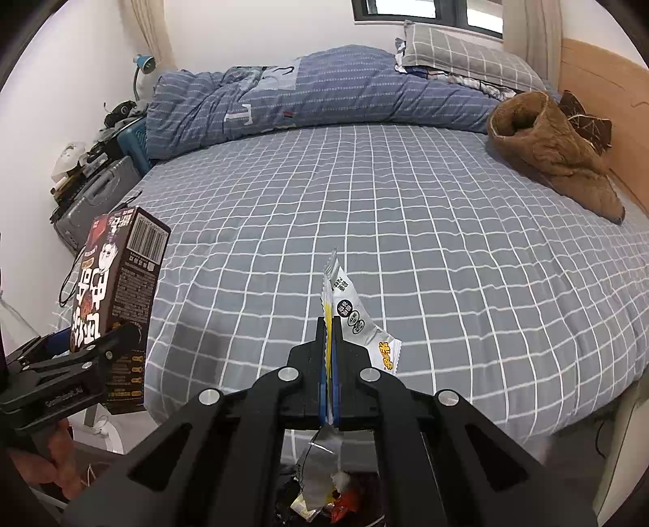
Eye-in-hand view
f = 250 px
how far the blue striped duvet at 304,93 from point 386,327
A) 154.5 cm B) 294.5 cm C) 42.5 cm D) 81.1 cm
D
How much is the distance from point 510,404 to the grey checked sheet at 406,227?
A) 16.3 cm B) 31.0 cm
B
Has the grey checked sheet at 406,227 got more than 30 cm of space between it and the camera?
A) Yes B) No
A
Compare the depth of the blue striped duvet at 304,93 and point 510,404; which is closer to the camera?
A) the blue striped duvet at 304,93 B) point 510,404
B
I need the actual distance from point 305,436 to point 158,416, not the on-screen one.
A) 13.7 cm B) 22.3 cm
B
Out of point 349,410 and point 158,416, which one is the farther away?
A) point 349,410 B) point 158,416
B
